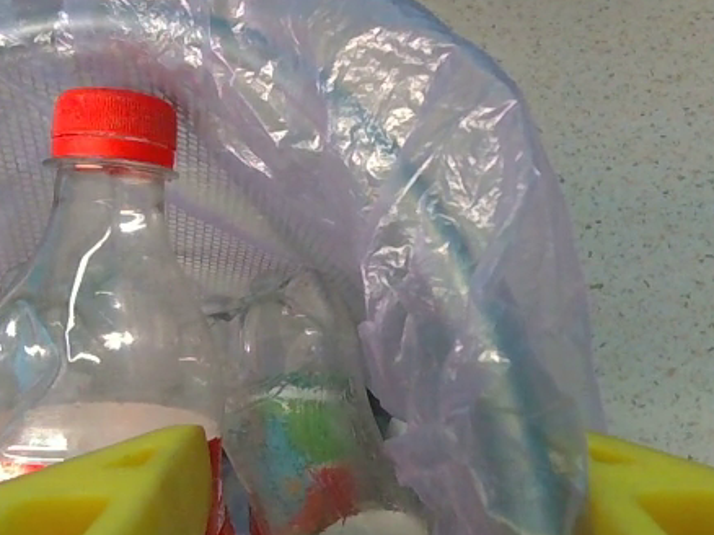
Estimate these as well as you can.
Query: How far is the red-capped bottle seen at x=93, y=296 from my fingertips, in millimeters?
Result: 95 mm
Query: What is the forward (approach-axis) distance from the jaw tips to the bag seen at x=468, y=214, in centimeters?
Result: 0.9 cm
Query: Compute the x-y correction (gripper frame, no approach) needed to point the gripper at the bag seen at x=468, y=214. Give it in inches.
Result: right by 0.5 in / up by 1.4 in
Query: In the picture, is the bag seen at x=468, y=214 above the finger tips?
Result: yes
